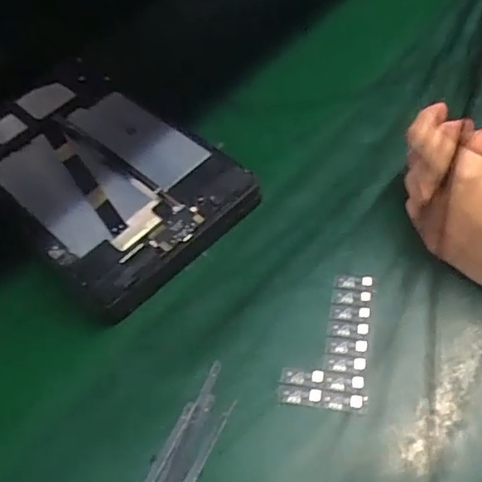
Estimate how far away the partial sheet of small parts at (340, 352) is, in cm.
36.2
